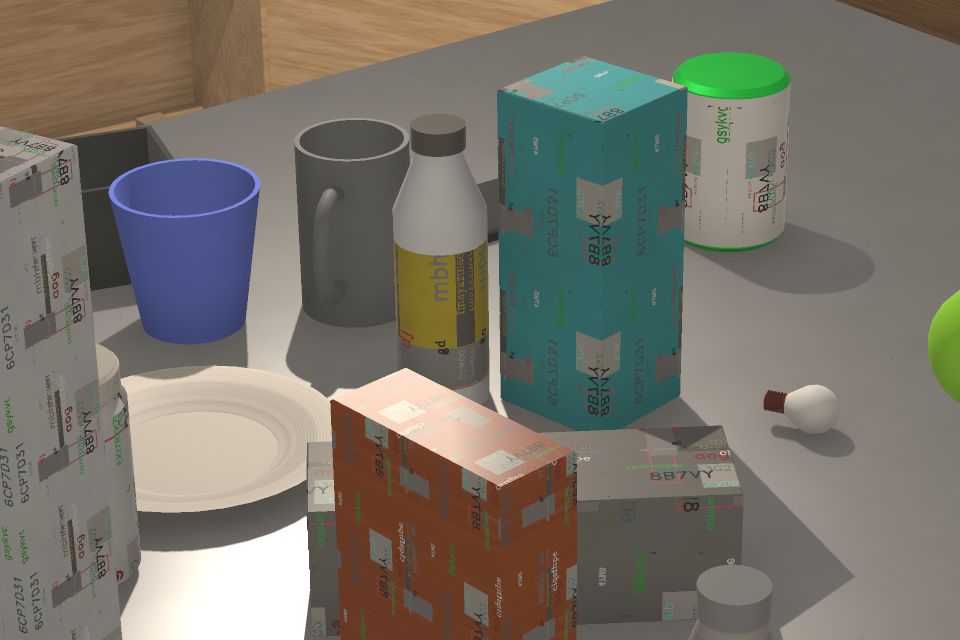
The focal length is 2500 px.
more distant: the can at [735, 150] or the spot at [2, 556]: the can at [735, 150]
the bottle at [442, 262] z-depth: 1.35 m
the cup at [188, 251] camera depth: 1.44 m
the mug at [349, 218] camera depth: 1.46 m
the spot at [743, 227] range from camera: 1.57 m
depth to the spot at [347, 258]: 1.47 m
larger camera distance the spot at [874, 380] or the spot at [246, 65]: the spot at [246, 65]
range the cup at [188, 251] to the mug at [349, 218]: 0.10 m
